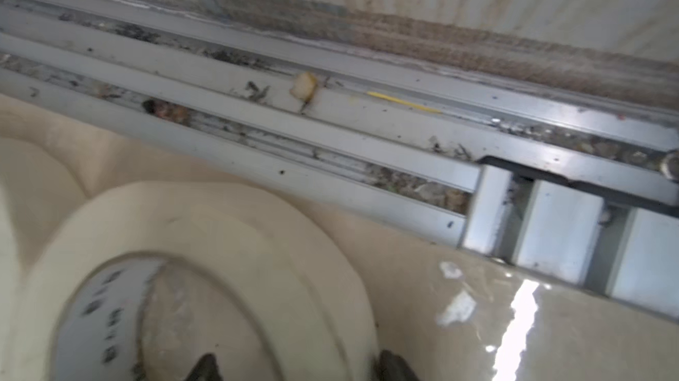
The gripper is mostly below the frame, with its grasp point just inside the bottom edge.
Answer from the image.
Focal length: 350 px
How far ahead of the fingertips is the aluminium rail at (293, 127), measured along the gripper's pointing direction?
8.8 cm
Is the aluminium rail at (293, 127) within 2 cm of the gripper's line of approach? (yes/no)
no
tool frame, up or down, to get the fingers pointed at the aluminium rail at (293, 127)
up
